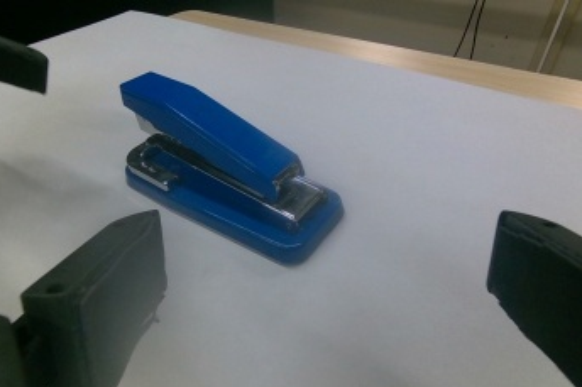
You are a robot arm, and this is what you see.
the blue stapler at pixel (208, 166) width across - 5.8 cm
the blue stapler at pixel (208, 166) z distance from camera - 19.7 cm
